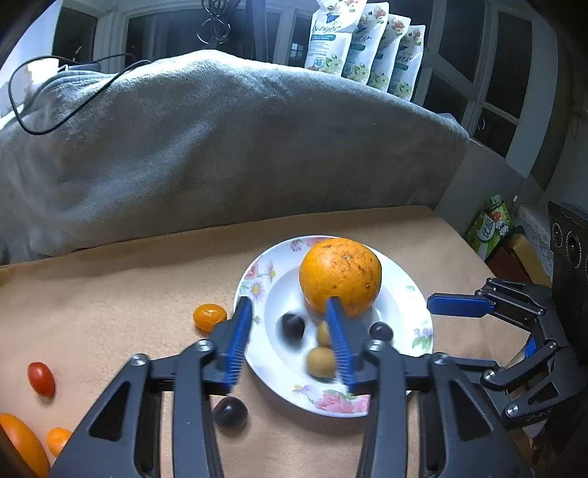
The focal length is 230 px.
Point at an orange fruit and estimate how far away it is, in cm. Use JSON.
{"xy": [340, 267], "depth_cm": 17.0}
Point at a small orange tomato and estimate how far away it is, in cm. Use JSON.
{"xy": [207, 316], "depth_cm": 16.5}
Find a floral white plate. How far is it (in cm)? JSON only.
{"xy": [270, 281], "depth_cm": 19.9}
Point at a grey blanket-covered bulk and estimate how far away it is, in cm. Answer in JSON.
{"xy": [205, 138], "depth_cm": 16.6}
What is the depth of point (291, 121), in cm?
19.0
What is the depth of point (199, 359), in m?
0.07
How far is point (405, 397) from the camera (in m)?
0.05
